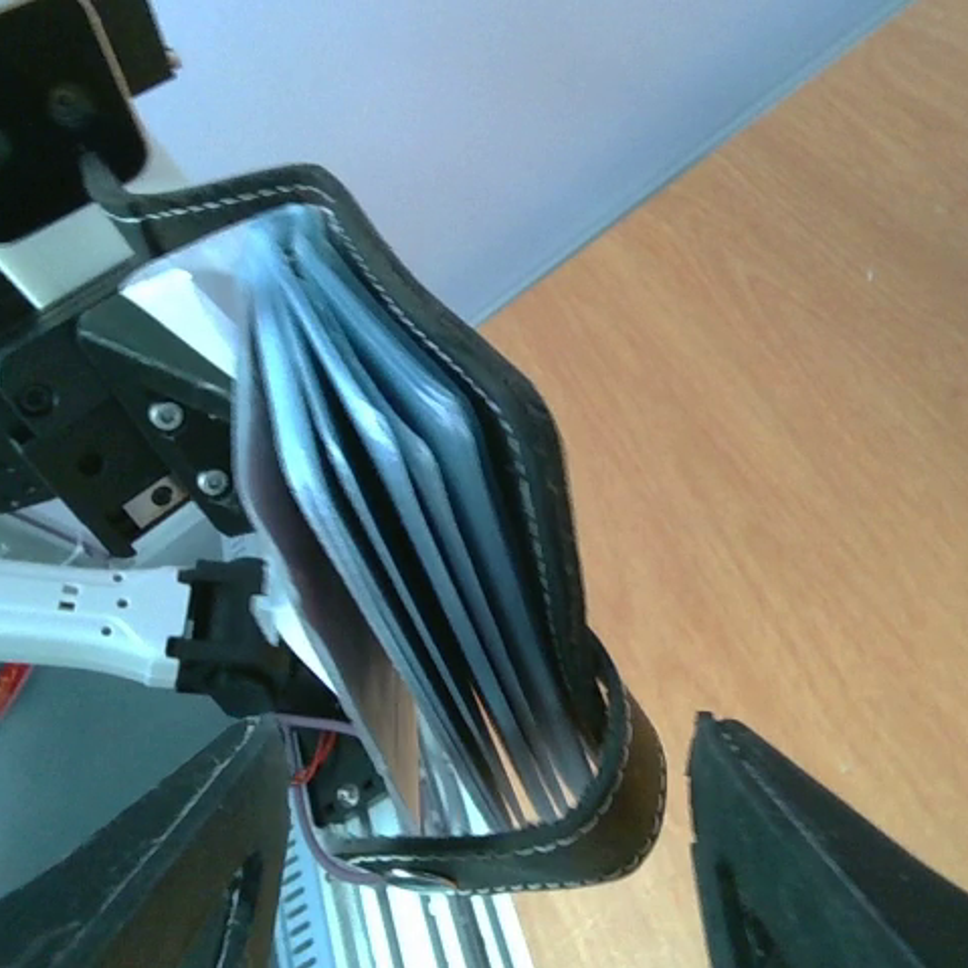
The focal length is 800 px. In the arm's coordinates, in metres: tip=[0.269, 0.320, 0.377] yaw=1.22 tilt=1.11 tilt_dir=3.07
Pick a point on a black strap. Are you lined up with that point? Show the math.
Black strap: pixel (550, 851)
Going straight down, the gripper lands at: (560, 794)
Gap right in the picture ≈ -0.002 m
Gap up in the picture ≈ -0.007 m
Picture right, in the arm's axes = (cos(yaw), sin(yaw)) = (cos(1.22), sin(1.22)) = (0.344, 0.939)
Picture up, in the arm's axes = (-sin(yaw), cos(yaw)) = (-0.939, 0.344)
Move = gap right × picture right + gap up × picture up = -0.002 × (0.344, 0.939) + (-0.007) × (-0.939, 0.344) = (0.006, -0.004) m
New position = tip + move = (0.269, 0.320) + (0.006, -0.004) = (0.275, 0.316) m
Distance to move = √(0.006² + (-0.004)²) = 0.007 m
Lined up (within 0.02 m)? 0.007 < 0.02, so yes
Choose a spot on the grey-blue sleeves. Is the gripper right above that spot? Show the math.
Grey-blue sleeves: pixel (423, 506)
Going straight down, the gripper lands at: (560, 794)
Gap right in the picture ≈ 0.000 m
Gap up in the picture ≈ 0.027 m
Picture right, in the arm's axes = (cos(yaw), sin(yaw)) = (cos(1.22), sin(1.22)) = (0.344, 0.939)
Picture up, in the arm's axes = (-sin(yaw), cos(yaw)) = (-0.939, 0.344)
Move = gap right × picture right + gap up × picture up = 0.000 × (0.344, 0.939) + 0.027 × (-0.939, 0.344) = (-0.025, 0.009) m
New position = tip + move = (0.269, 0.320) + (-0.025, 0.009) = (0.244, 0.329) m
Distance to move = √((-0.025)² + 0.009²) = 0.027 m
Lined up (within 0.02 m)? 0.027 ≥ 0.02, so no
